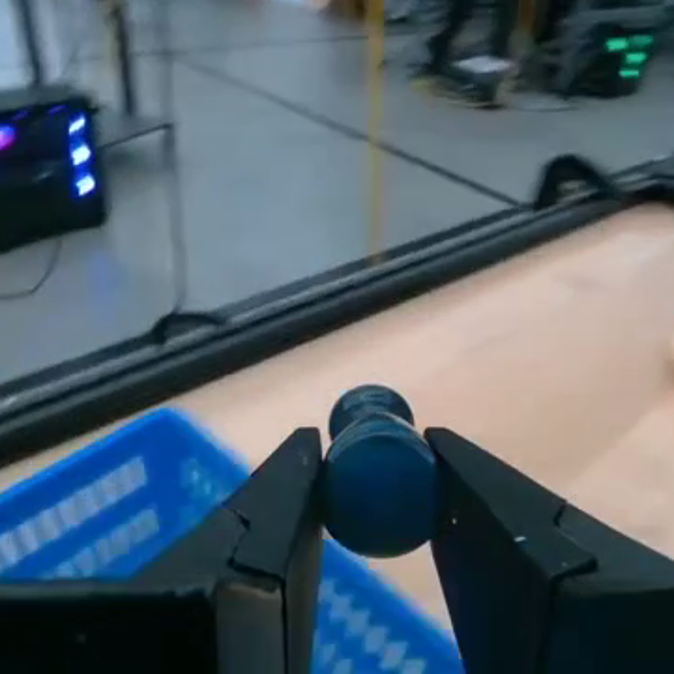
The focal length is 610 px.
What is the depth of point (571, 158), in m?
0.56
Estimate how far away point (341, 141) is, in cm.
321.0
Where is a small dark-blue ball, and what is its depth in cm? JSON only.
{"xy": [377, 491], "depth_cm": 8.8}
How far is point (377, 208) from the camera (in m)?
2.54
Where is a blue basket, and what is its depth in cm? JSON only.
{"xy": [85, 534], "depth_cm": 22.0}
